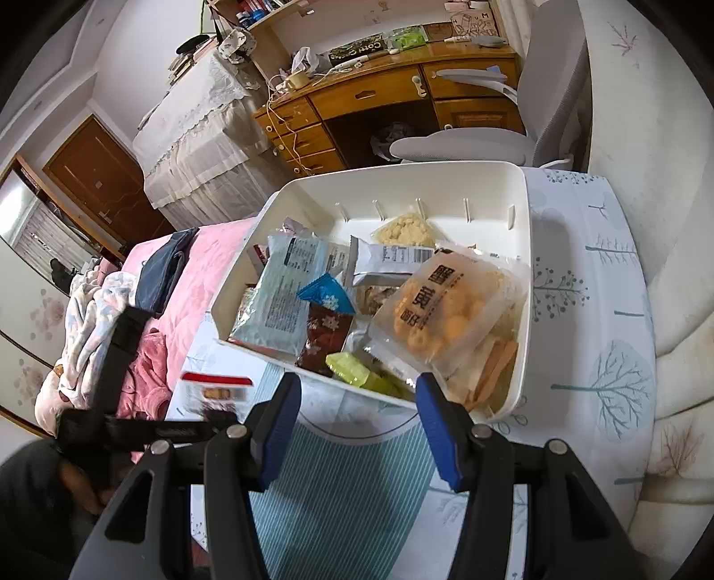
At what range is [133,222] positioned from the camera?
228.5 centimetres

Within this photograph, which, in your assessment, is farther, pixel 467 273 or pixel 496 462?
pixel 467 273

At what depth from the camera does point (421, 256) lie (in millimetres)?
254

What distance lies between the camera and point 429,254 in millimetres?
254

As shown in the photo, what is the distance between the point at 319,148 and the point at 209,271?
31.49 inches

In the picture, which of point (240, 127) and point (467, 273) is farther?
point (240, 127)

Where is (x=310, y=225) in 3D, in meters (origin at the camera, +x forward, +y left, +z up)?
(0.409, 0.076, 0.127)

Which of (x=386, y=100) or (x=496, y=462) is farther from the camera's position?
(x=386, y=100)

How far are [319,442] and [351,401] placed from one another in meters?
0.06

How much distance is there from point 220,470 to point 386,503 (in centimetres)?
20.7

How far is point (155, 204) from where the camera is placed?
1.81 m

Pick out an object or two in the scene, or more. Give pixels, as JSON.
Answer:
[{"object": "red-edged packet", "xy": [214, 393]}]

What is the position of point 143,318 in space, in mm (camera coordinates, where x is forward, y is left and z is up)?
(158, 162, -9)

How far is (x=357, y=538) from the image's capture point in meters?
0.19

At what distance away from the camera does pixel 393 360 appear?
199 mm

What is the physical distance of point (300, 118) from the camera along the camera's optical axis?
996mm

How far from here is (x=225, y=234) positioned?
2.731 ft

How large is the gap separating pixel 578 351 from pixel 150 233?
3.70 meters
